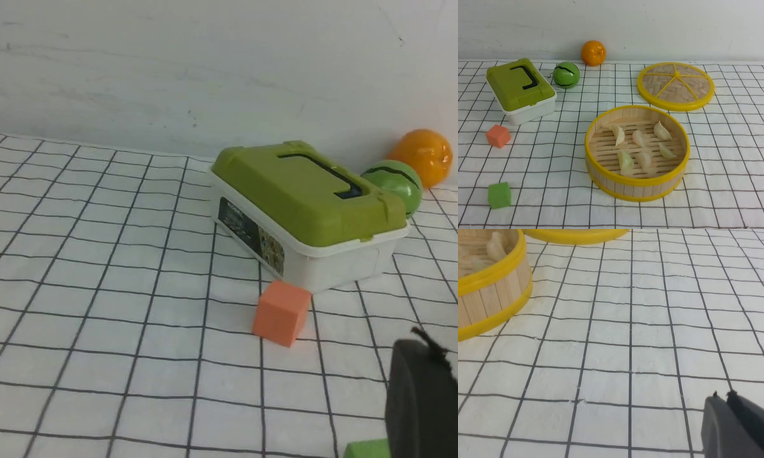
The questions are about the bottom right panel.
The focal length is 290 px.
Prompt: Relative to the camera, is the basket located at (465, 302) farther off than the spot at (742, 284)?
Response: no

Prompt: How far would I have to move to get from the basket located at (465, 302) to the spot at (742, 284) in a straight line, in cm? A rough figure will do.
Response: 36 centimeters

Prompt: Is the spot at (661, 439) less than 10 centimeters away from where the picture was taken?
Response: no

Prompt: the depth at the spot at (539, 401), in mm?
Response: 256 millimeters

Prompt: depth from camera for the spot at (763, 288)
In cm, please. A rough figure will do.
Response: 41 centimeters

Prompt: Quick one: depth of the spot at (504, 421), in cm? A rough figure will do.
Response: 24 centimeters

